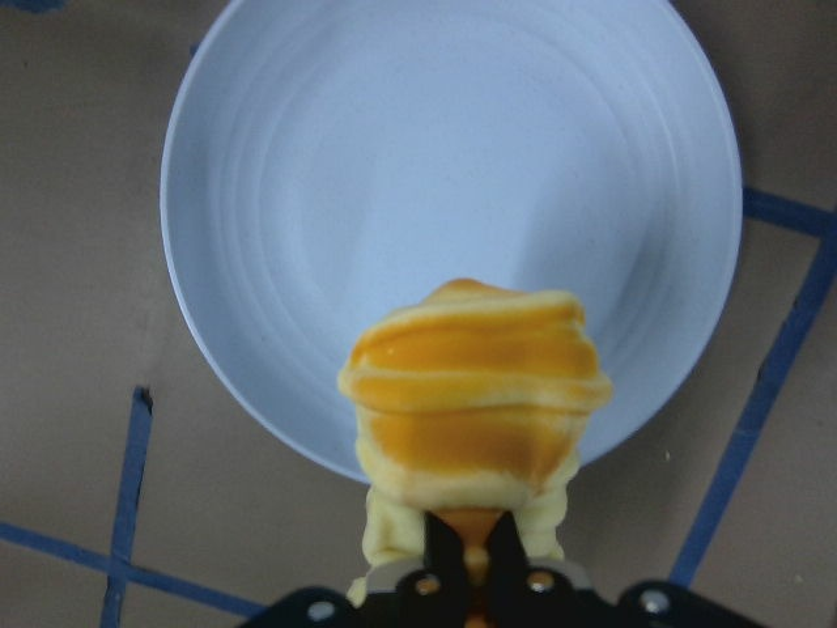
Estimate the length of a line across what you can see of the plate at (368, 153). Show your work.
Real size ~ 20.2 cm
Edge pixels: (164, 240), (738, 240)
Size in the image = 738 - 164 = 574 px
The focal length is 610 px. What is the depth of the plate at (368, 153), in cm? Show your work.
Distance from the camera = focal length * real size / size in the image = 610 * 20.2 / 574 = 21.5 cm
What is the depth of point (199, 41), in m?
0.227
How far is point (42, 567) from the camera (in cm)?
29.1
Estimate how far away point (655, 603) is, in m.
0.103
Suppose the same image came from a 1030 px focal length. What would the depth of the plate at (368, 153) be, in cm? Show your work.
Distance from the camera = focal length * real size / size in the image = 1030 * 20.2 / 574 = 36.2 cm
